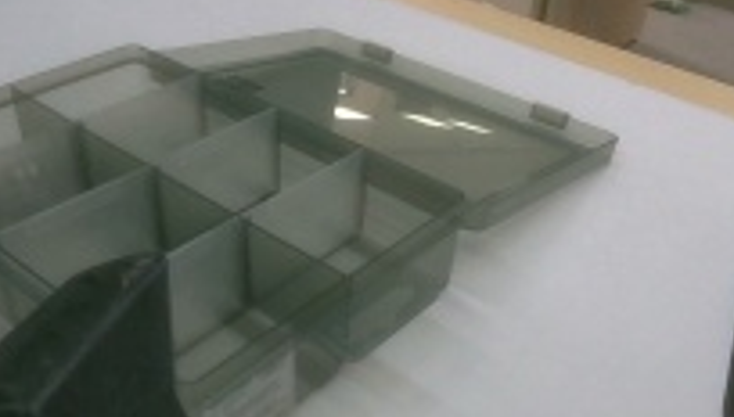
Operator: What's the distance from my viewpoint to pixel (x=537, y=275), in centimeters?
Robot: 31.3 centimeters.
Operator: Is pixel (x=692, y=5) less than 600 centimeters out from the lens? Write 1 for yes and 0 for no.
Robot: 1
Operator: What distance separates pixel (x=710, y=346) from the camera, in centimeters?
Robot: 28.3 centimeters.
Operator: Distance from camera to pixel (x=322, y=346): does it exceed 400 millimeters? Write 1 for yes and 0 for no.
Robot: 0
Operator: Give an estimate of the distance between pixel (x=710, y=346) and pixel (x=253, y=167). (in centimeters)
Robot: 19.4 centimeters.
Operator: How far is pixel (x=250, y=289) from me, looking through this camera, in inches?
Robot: 11.0 inches.
